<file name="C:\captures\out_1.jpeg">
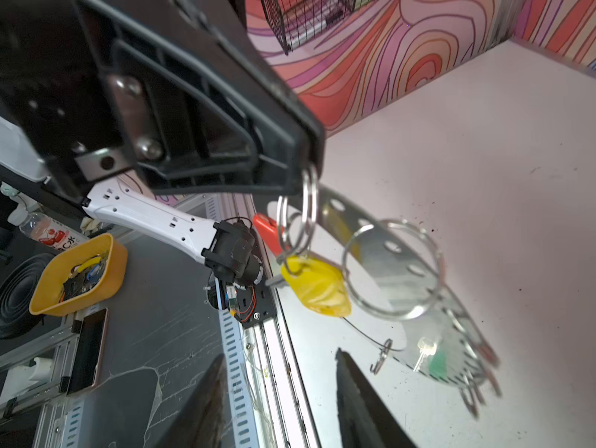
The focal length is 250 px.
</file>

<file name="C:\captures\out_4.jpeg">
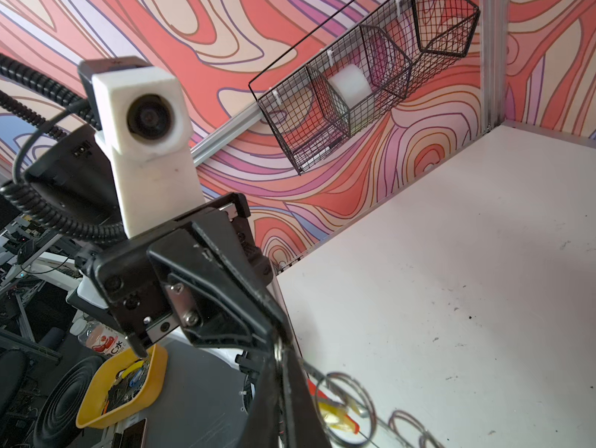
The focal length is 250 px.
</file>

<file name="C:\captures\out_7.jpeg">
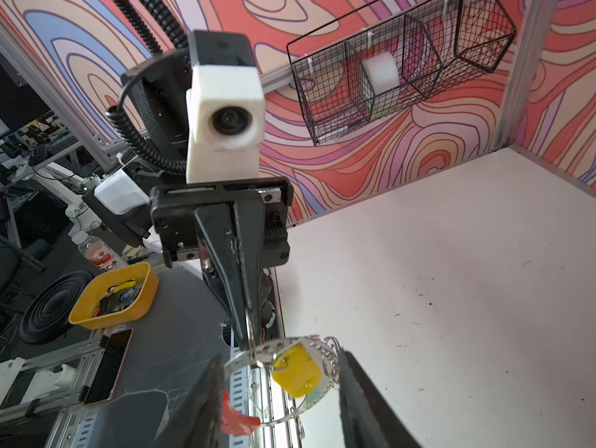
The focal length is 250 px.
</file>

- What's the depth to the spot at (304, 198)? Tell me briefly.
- 0.804m.
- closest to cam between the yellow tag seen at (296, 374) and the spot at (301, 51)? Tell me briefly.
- Going with the yellow tag seen at (296, 374).
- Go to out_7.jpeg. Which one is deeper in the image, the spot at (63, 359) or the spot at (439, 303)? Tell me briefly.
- Farther: the spot at (63, 359)
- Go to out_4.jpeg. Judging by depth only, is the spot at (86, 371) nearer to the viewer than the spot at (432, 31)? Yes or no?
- no
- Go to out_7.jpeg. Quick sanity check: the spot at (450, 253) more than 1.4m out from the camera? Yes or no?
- no
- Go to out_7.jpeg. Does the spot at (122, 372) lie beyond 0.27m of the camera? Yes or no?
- yes
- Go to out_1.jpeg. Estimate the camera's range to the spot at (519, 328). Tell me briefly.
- Roughly 0.373m.
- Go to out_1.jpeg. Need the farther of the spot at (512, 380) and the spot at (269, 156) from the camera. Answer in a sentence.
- That's the spot at (512, 380).
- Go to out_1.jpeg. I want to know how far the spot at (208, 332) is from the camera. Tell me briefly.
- About 0.488m from the camera.
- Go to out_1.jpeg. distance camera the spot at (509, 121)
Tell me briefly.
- Approximately 0.538m.
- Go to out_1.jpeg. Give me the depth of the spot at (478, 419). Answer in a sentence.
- It's about 0.339m away.
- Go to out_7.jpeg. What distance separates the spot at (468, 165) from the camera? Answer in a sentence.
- I'd estimate 0.749m.
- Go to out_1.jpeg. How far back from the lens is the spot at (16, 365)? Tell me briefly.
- Roughly 0.584m from the viewpoint.
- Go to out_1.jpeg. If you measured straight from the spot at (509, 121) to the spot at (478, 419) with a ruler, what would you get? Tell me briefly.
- Around 0.503m, point to point.
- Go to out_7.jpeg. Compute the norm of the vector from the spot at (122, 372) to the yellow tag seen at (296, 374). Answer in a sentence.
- My estimate is 0.685m.
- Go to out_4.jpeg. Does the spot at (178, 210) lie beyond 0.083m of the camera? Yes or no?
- yes
